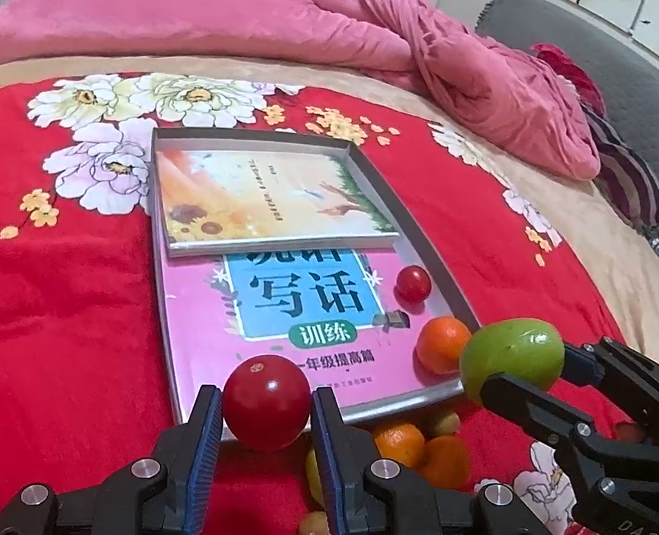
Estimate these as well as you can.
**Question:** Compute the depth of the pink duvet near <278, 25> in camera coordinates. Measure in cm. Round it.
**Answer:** I'd say 63 centimetres.

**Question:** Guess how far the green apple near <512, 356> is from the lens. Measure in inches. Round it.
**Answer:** 6 inches.

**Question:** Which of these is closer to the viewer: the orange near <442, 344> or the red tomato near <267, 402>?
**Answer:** The red tomato is closer to the camera.

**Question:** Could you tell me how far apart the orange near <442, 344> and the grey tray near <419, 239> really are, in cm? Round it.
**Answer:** About 12 centimetres, straight-line.

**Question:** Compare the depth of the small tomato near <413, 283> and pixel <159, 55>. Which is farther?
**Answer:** Pixel <159, 55>, it's more distant.

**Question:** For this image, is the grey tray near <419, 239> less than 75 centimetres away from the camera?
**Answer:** Yes

